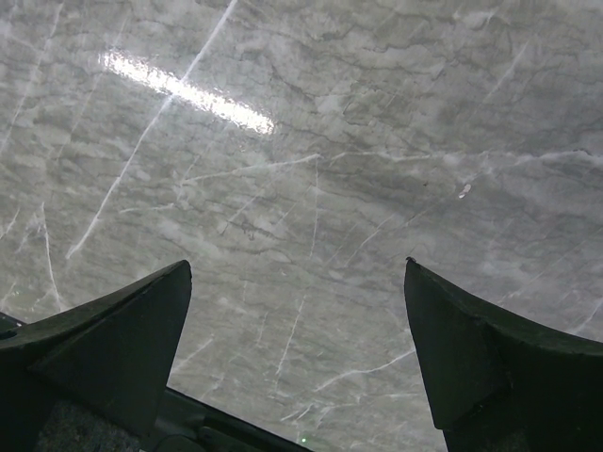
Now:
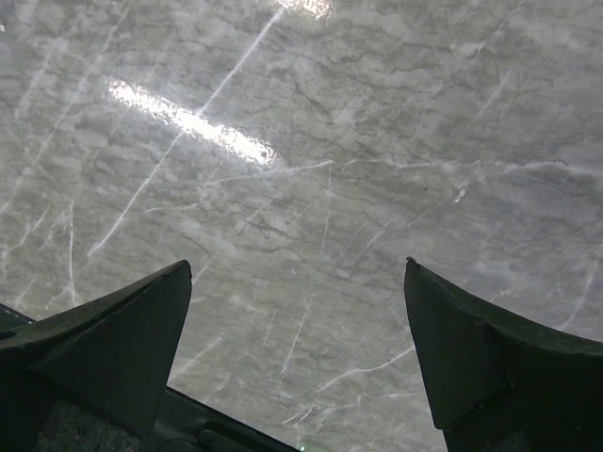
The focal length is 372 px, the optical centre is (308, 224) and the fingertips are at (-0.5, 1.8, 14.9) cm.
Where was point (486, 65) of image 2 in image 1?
[497, 38]
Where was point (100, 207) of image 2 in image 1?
[72, 208]
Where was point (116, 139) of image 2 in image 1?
[79, 135]
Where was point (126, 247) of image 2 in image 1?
[105, 249]
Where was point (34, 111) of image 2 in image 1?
out of view
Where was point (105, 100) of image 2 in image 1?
[62, 91]
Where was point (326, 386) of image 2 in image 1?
[323, 386]
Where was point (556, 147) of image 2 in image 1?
[578, 134]
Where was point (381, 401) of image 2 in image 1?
[381, 401]
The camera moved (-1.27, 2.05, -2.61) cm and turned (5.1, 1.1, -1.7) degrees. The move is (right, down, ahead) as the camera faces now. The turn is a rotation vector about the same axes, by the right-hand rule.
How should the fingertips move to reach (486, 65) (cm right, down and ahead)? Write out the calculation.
Match in image 1: (497, 38)
Lens distortion: small
With the camera's turn undone = (497, 38) rotated by (-5.1, -1.1, 1.7) degrees = (486, 84)
Disparity in y = 84 - 65 = 19 px
Pixels from centre = 84 - 224 = -140 px
Depth = (focal length × move down - pixels from centre × move ahead) / disparity = (372 × 2.05 - (-140) × (-2.61)) / 19 = (762.6 - 365.4) / 19 = 397.2 / 19 = 20.9 cm
Right of the camera = (x - centre x) × depth / focal length = (486 - 308) × 20.9 / 372 = 10.0 cm
Down from the camera = (y - centre y) × depth / focal length = (65 - 224) × 20.9 / 372 = -8.9 cm
From the fingertips = (right, down, depth) - fingertips = (10.0, -8.9, 20.9) - (-0.5, 1.8, 14.9) = (10.5, -10.7, 6.0) cm
Between the fingers? no
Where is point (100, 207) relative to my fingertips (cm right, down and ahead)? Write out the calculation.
Match in image 1: (72, 208)
Lens distortion: small
With the camera's turn undone = (72, 208) rotated by (-5.1, -1.1, 1.7) degrees = (62, 234)
Disparity in x = 62 - 100 = -38 px
Pixels from centre = 62 - 308 = -246 px
Depth = (focal length × move right - pixels from centre × move ahead) / disparity = (372 × (-1.27) - (-246) × (-2.61)) / (-38) = (-472.44 - 642.06) / (-38) = -1114.5 / (-38) = 29.3 cm
Right of the camera ≈ -16.7 cm
Down from the camera ≈ -1.3 cm
From the fingertips = (right, down, depth) - fingertips = (-16.7, -1.3, 29.3) - (-0.5, 1.8, 14.9) = (-16.2, -3.1, 14.4) cm
Between the fingers? no
